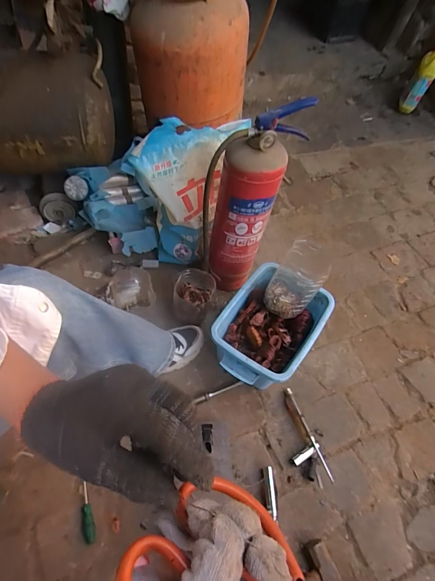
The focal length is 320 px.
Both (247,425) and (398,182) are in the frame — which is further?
(398,182)

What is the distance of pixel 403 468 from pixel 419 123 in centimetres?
131.8

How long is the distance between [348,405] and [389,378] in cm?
13.8

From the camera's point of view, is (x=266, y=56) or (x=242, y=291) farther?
(x=266, y=56)

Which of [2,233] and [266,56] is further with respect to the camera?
[266,56]

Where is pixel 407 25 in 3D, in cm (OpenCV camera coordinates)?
(72.9, -102.5, 142.5)

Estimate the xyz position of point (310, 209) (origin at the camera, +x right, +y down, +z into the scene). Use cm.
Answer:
(30.5, -26.4, 114.9)

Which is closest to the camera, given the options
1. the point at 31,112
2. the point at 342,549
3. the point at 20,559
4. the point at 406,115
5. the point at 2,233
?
the point at 20,559

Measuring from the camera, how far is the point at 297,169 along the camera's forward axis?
4.063 ft

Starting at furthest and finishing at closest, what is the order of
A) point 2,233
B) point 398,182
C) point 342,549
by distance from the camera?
point 398,182 > point 2,233 > point 342,549

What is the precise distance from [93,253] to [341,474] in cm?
86.0

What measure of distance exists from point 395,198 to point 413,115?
493 millimetres

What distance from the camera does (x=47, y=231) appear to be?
3.311ft

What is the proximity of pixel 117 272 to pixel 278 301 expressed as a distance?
1.519 ft

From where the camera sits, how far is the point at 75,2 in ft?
3.34

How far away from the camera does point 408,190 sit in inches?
48.31

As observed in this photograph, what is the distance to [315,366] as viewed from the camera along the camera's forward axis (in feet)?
2.73

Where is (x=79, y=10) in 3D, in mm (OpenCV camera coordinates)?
(-432, -853, 1018)

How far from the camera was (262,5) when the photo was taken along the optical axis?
142.1 centimetres

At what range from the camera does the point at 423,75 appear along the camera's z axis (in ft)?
4.30

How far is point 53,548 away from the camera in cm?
56.8

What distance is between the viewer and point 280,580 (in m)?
0.19

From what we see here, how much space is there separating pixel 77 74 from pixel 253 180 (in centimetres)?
55.3
